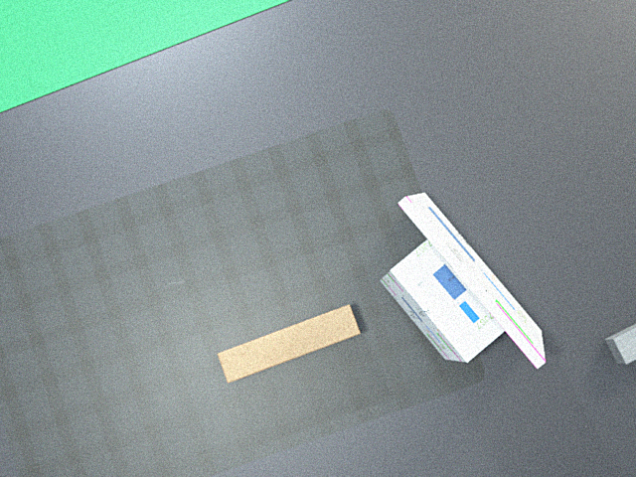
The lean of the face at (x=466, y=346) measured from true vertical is 90°.
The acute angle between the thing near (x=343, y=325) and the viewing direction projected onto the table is 69°.
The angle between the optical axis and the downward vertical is 6°.
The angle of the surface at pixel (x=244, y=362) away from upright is 90°.
